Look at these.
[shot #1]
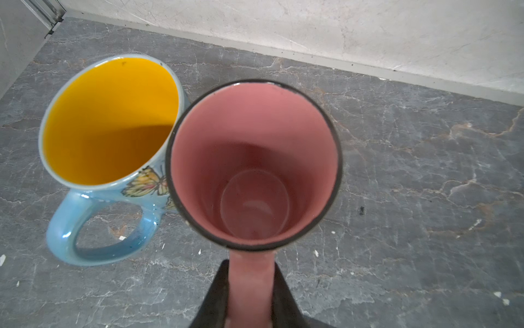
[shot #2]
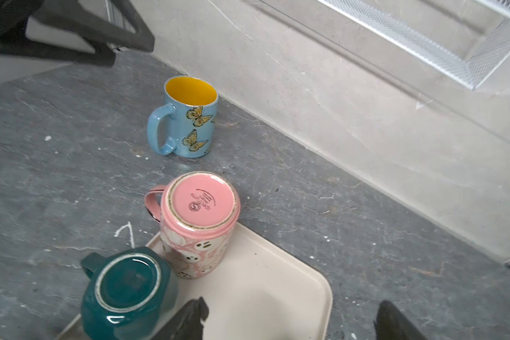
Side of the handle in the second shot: left.
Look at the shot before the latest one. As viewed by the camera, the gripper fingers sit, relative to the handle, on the right.
